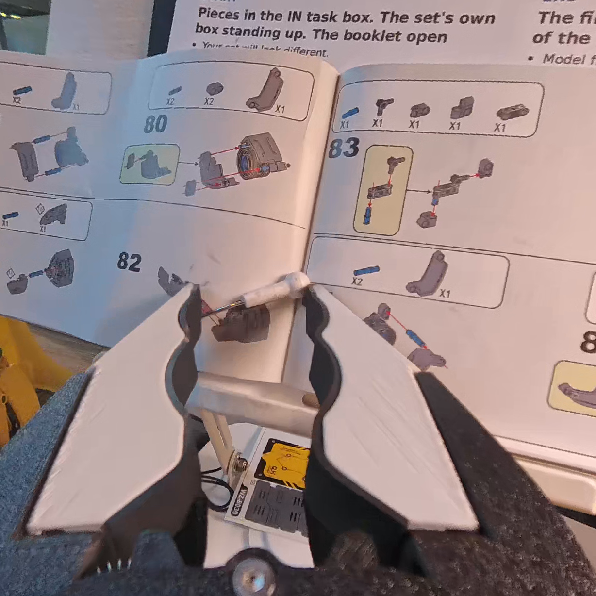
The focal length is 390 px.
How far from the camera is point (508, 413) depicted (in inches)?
5.50

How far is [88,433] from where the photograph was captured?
7.1cm

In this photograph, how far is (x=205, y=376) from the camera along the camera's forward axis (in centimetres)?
15.5

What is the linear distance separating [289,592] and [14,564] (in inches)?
1.57

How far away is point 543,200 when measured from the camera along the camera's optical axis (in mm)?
145

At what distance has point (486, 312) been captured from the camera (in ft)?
0.471

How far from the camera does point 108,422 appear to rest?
7.4cm

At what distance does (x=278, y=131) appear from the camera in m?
0.158

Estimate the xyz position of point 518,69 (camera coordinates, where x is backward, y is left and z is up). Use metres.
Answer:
(-0.150, -0.074, 0.077)

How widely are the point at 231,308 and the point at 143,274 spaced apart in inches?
1.76

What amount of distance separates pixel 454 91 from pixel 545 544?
144 mm

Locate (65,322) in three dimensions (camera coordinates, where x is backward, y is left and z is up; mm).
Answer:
(-180, 116, -13)

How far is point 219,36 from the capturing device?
0.177m

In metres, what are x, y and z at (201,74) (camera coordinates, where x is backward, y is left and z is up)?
(-0.163, 0.042, 0.090)

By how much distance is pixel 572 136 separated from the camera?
14.5cm
